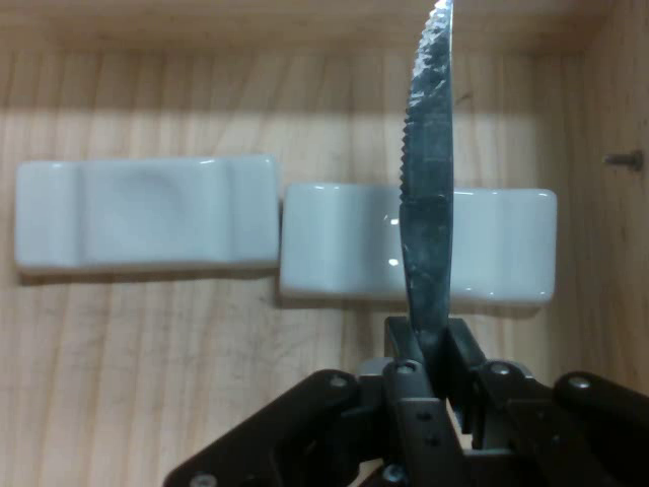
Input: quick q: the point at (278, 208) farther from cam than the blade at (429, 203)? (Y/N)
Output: Y
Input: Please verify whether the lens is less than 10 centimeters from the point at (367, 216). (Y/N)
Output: N
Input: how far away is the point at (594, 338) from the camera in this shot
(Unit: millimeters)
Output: 239 millimeters
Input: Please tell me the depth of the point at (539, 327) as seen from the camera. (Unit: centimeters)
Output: 24.1 centimeters
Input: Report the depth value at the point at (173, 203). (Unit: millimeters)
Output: 239 millimeters
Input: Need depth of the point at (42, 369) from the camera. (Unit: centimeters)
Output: 24.3 centimeters
